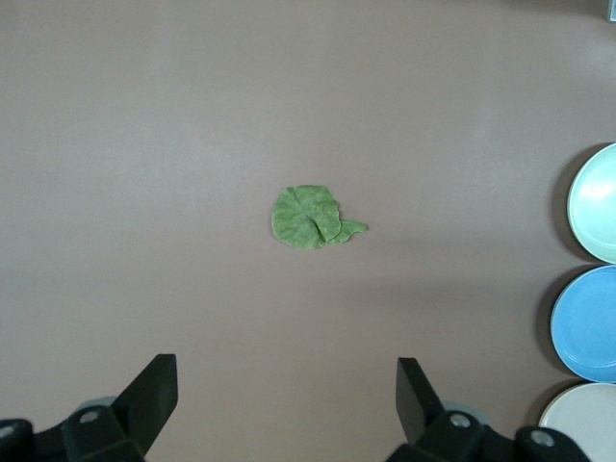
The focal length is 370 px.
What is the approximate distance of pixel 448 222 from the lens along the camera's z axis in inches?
23.97

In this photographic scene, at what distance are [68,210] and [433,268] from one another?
60.5cm

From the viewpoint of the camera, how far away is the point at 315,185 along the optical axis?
602 mm

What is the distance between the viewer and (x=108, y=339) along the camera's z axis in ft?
2.048

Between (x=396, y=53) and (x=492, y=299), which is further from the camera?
(x=492, y=299)

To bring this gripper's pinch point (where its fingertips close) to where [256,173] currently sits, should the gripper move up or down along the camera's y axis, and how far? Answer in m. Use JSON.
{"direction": "up", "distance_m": 0.161}

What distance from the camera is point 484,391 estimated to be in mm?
637

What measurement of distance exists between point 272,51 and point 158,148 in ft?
0.780

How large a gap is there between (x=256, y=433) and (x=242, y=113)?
0.540 metres

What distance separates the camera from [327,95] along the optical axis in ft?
1.930

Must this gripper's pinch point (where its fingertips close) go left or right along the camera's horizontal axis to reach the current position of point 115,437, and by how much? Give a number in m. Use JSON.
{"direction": "left", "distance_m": 0.040}

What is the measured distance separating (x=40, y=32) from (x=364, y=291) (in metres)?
0.653

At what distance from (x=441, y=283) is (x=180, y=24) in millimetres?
587

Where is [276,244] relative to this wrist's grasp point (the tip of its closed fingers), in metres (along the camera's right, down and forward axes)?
(-0.046, -0.046, 0.446)

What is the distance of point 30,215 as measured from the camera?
0.603 metres

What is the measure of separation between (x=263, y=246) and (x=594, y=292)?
1.808ft

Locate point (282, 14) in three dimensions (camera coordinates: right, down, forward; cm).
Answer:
(-4.4, -34.3, 57.6)

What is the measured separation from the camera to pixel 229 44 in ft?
1.902

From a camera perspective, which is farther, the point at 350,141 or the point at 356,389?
the point at 356,389

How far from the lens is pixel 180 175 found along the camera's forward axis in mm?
599

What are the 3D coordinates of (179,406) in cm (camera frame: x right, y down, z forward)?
(-22.6, 29.5, 63.7)

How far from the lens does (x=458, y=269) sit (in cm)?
61.7

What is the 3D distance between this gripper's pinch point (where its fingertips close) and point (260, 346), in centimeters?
48.6

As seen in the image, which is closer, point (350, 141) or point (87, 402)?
point (350, 141)

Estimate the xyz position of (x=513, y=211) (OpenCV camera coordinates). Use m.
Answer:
(0.332, -0.039, 0.608)
